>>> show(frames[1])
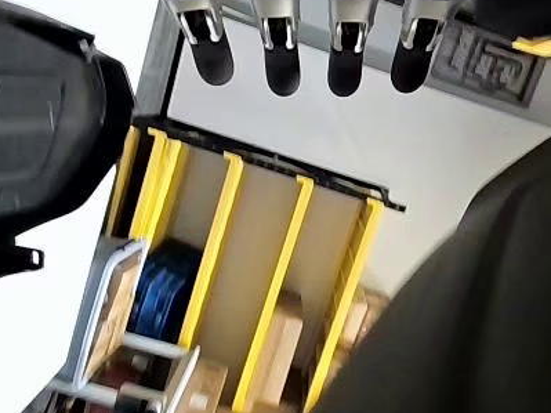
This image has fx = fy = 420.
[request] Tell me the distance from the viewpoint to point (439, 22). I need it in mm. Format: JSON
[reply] {"estimate_mm": 124}
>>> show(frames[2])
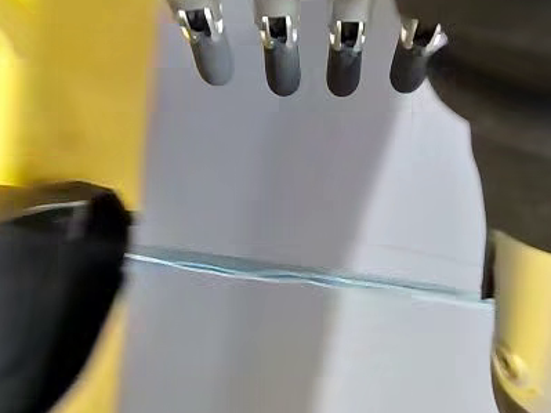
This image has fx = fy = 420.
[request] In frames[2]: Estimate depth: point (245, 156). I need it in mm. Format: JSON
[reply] {"estimate_mm": 622}
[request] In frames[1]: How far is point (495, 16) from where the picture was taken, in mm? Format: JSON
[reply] {"estimate_mm": 75}
